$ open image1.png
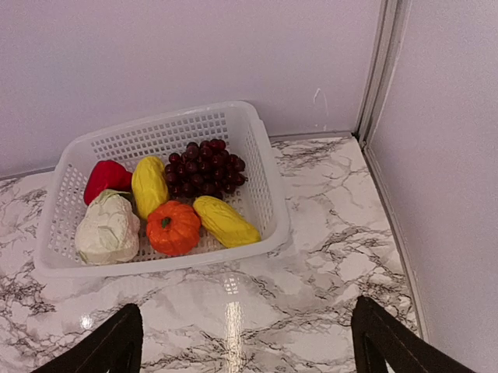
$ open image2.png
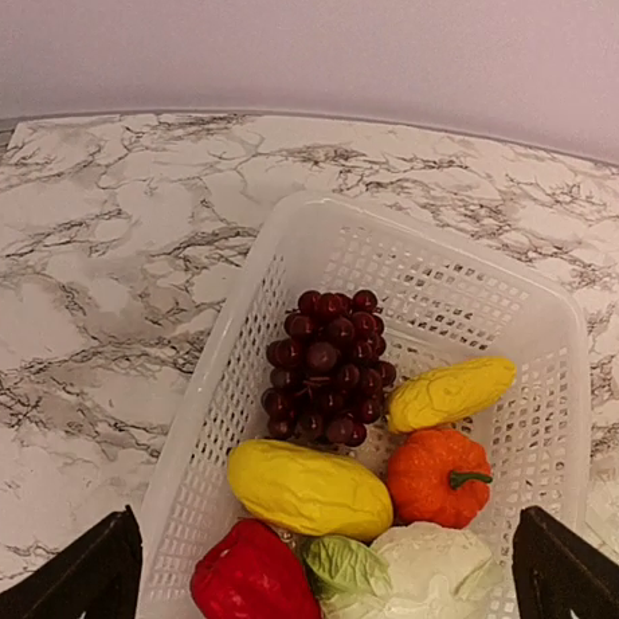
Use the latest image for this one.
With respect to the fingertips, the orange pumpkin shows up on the right side of the frame.
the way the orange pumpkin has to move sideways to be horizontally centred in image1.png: right.
